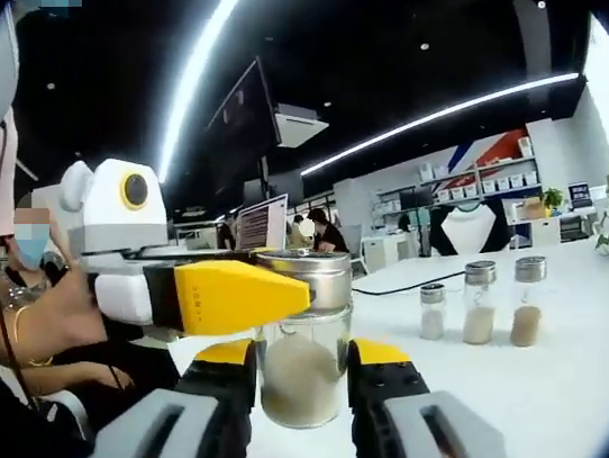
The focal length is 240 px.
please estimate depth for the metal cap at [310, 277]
0.087m

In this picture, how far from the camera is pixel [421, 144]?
4.801m

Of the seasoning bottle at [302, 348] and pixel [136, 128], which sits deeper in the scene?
Pixel [136, 128]

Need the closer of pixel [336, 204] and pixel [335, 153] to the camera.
Pixel [335, 153]

